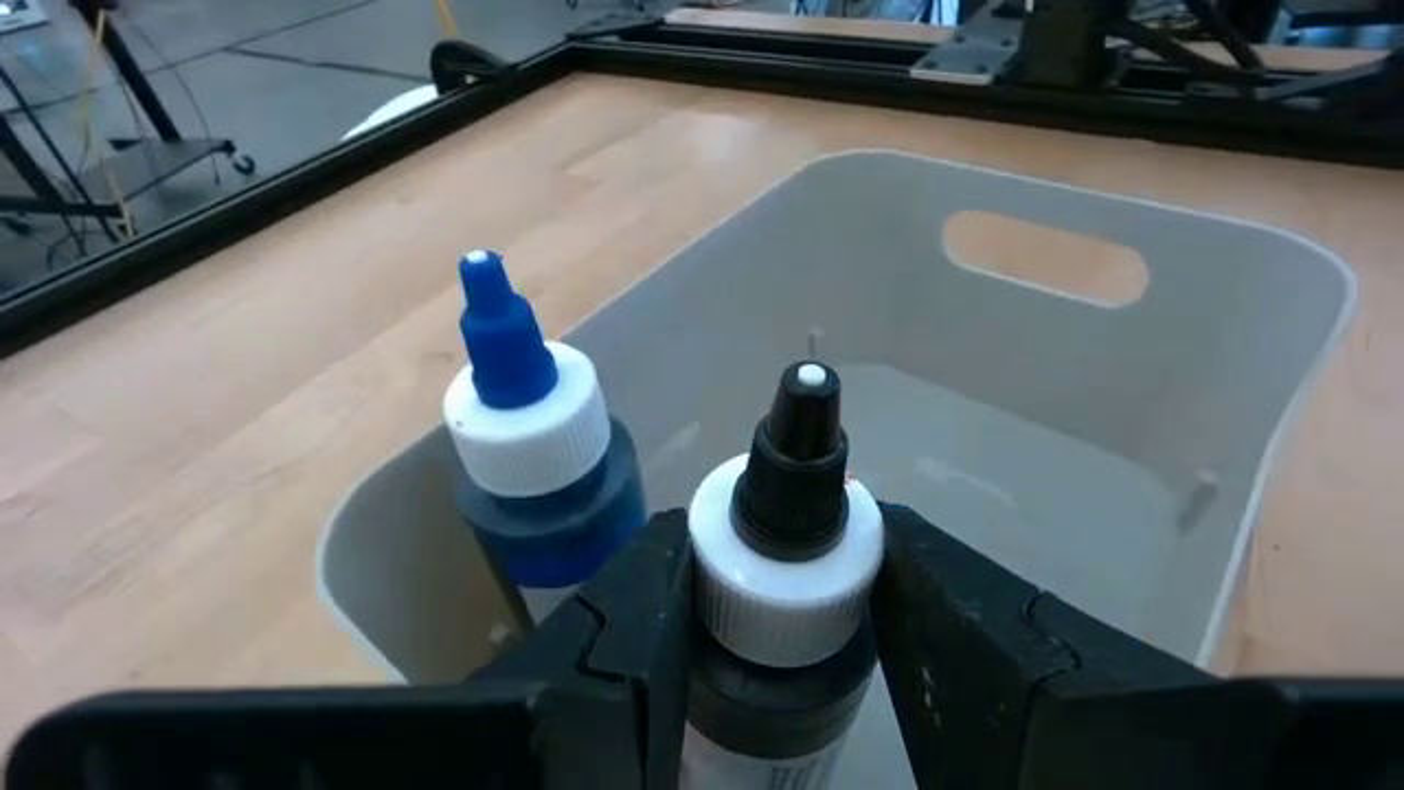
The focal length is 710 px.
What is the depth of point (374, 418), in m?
0.28
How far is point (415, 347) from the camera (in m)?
0.31
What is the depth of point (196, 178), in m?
2.61
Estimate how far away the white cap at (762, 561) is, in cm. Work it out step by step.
Actual span ~ 2.3 cm
Endpoints: (694, 545), (869, 587)
Span in the image = sqrt((869 - 694)**2 + (587 - 545)**2) = 180 px
Distance from the camera = focal length * actual span / span in the image = 710 * 2.3 / 180 = 9.1 cm
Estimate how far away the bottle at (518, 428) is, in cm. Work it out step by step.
Actual span ~ 2.6 cm
Endpoints: (460, 460), (600, 386)
Span in the image = sqrt((600 - 460)**2 + (460 - 386)**2) = 158 px
Distance from the camera = focal length * actual span / span in the image = 710 * 2.6 / 158 = 11.7 cm
